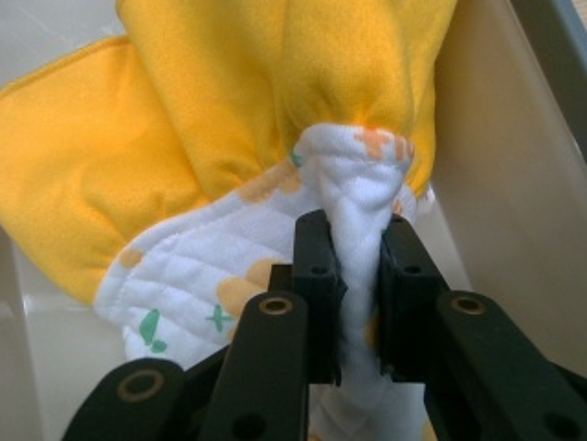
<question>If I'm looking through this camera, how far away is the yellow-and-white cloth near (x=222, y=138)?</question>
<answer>About 10.7 centimeters from the camera.</answer>
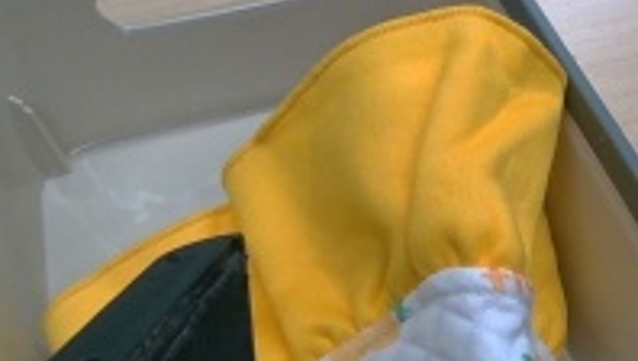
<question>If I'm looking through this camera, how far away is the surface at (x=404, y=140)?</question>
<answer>About 18.2 centimeters from the camera.</answer>
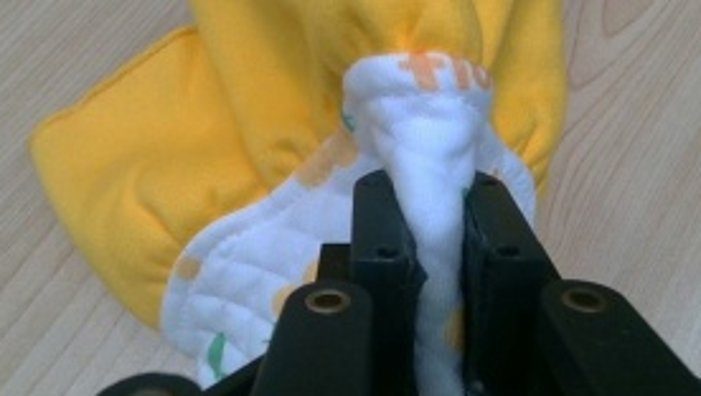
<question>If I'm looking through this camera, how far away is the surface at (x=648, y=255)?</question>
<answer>About 19.0 centimeters from the camera.</answer>
